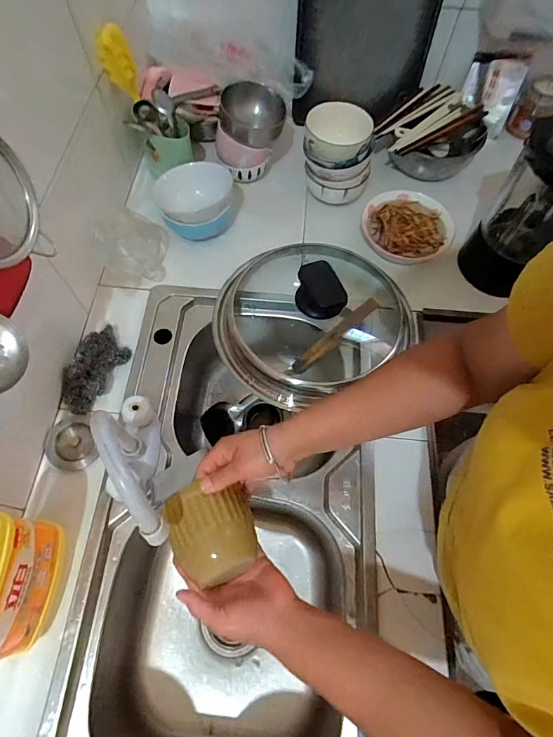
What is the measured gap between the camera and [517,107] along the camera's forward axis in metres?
0.922

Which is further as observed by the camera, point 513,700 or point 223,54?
point 223,54

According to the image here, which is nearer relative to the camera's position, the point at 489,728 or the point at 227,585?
the point at 489,728

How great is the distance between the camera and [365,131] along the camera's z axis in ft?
2.606

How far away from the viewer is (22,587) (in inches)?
17.66

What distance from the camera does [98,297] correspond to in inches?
29.24

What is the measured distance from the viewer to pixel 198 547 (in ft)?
1.412

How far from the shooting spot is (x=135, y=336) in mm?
714

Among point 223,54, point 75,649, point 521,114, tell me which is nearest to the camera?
point 75,649

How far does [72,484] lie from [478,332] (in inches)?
22.37

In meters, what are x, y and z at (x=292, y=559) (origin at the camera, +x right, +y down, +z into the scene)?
(0.029, 0.337, 0.720)

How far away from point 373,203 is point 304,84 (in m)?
0.311

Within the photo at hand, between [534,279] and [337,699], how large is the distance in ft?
1.330

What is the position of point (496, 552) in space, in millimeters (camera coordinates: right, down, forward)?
(164, 137, 305)

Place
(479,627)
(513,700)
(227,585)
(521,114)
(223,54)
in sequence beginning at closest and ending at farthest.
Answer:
(513,700) → (479,627) → (227,585) → (223,54) → (521,114)

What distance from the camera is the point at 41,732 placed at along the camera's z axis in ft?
1.558

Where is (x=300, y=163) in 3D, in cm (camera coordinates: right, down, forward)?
(5.1, -43.3, 86.4)

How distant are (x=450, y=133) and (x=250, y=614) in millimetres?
955

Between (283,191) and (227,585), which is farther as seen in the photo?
(283,191)

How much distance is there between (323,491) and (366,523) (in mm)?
75

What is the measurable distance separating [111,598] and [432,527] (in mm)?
463

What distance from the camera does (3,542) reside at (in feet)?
1.379

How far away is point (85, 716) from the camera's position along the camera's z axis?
1.662 ft
